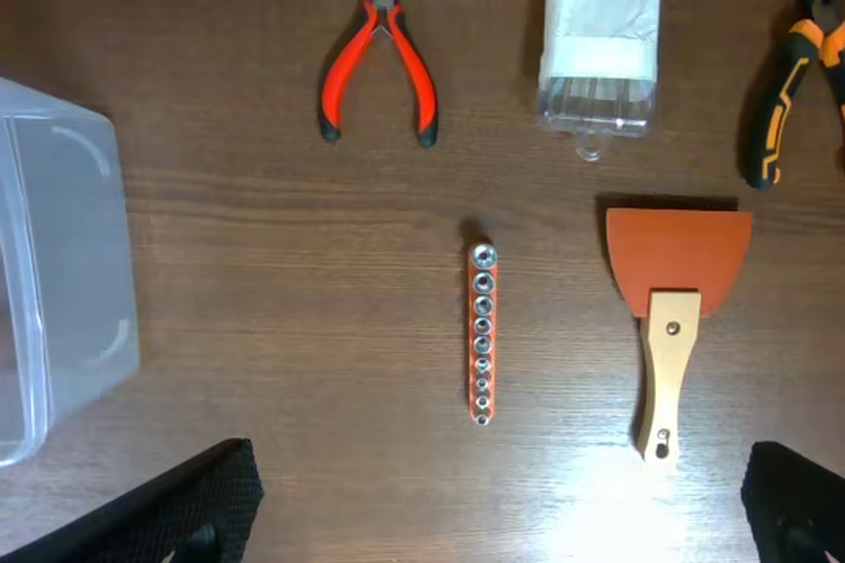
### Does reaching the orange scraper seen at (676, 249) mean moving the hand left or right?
right

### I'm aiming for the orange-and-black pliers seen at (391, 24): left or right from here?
left

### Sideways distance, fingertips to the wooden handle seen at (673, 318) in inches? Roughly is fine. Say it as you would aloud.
five inches right

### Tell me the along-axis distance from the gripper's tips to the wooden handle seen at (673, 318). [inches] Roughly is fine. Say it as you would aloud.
nine inches

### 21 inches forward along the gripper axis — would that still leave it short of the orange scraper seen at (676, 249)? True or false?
false

